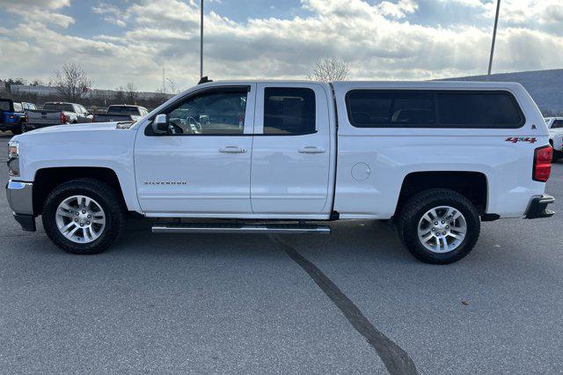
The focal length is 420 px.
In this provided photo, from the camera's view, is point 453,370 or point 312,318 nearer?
point 453,370

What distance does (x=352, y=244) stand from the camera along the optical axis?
18.0 feet

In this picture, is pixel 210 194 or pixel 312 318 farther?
pixel 210 194

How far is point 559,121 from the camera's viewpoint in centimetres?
1717

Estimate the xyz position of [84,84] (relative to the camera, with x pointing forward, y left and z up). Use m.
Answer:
(46.38, 21.80, 11.46)

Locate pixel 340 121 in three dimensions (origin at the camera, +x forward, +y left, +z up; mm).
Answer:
(4656, -661, 739)

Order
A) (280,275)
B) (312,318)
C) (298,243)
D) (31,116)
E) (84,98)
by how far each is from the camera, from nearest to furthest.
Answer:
1. (312,318)
2. (280,275)
3. (298,243)
4. (31,116)
5. (84,98)

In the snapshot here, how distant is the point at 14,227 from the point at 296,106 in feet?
14.1

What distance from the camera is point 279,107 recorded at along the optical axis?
471 centimetres

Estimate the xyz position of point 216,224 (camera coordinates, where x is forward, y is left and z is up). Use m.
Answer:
(4.83, 0.75, -0.43)

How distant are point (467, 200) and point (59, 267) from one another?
4547 millimetres

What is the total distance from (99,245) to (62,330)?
171 centimetres

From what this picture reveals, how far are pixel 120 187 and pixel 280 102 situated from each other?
2.16 metres

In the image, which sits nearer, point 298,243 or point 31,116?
point 298,243

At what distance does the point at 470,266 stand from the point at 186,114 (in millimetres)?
3663

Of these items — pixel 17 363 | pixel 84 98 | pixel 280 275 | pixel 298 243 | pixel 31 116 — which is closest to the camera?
pixel 17 363

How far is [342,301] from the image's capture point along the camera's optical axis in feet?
12.4

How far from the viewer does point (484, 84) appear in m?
4.68

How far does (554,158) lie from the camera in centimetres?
1630

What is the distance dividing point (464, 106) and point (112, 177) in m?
4.17

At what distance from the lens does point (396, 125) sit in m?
4.66

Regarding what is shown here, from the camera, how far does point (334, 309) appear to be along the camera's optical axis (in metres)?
3.61

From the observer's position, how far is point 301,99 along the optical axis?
15.6 ft
